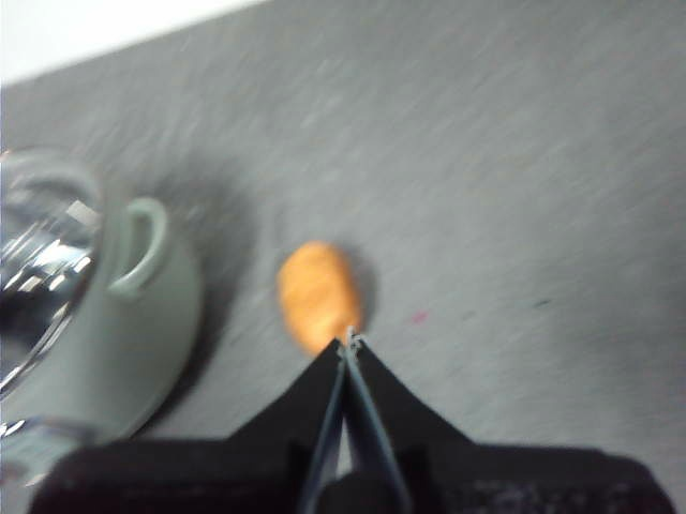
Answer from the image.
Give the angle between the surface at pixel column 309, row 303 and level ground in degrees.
10
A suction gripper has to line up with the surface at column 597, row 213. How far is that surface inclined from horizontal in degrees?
0
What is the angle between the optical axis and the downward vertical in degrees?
35
